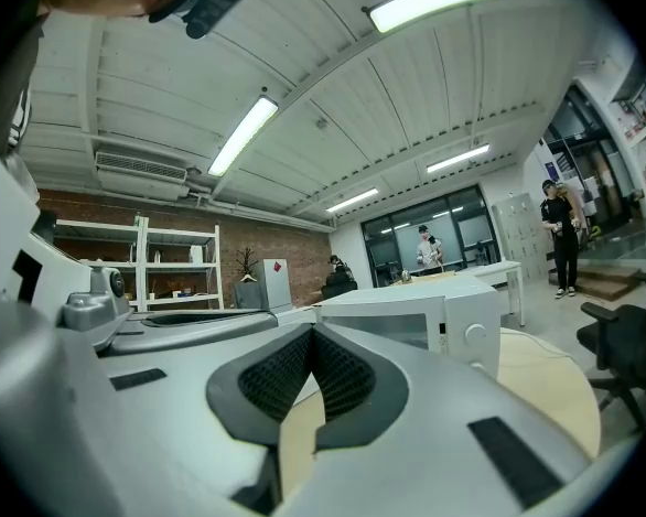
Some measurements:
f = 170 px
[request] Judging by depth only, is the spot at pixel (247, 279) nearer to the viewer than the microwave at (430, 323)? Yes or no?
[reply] no
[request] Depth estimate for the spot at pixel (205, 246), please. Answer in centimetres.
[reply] 243.4
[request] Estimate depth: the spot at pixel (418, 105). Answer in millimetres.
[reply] 1449
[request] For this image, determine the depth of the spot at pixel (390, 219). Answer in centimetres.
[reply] 466.7
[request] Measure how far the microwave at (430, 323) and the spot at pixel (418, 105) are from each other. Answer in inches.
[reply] 99.6
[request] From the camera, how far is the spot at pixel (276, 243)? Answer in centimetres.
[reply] 377.2
